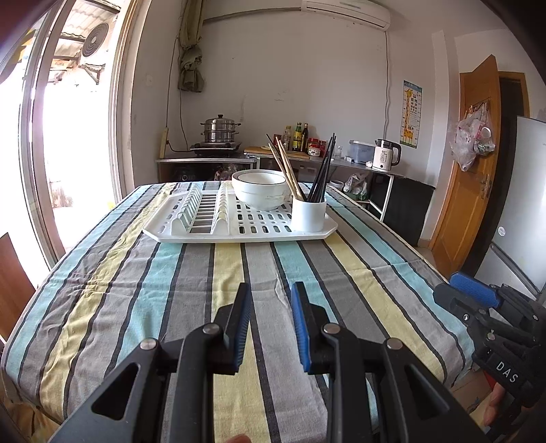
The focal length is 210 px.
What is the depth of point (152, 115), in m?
1.08
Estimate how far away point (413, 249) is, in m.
0.40
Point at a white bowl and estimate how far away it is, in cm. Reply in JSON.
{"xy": [264, 189], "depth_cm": 44.0}
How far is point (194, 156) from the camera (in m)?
1.36
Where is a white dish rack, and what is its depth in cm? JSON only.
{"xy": [194, 216], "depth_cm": 43.6}
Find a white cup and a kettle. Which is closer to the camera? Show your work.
White cup: at (307, 216), depth ≈ 39.1 cm
Kettle: at (384, 154), depth ≈ 126.5 cm
Compare the depths: 39.1 < 126.5
Closer to the camera: white cup
